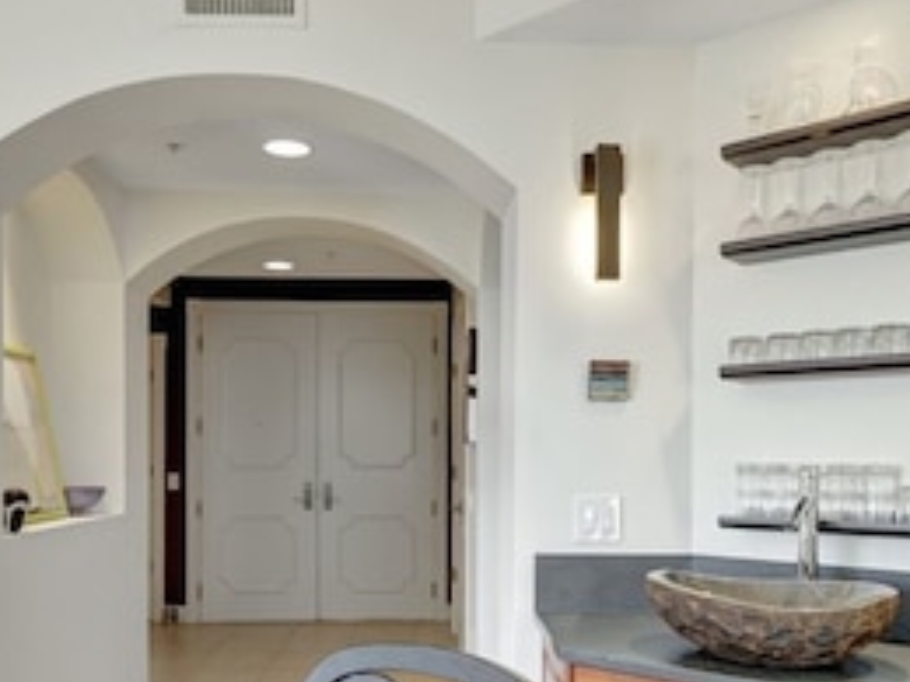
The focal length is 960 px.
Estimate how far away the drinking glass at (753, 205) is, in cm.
240.0
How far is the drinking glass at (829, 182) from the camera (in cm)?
227.5
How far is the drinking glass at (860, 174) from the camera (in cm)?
222.9
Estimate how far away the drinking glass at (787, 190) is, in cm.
234.0
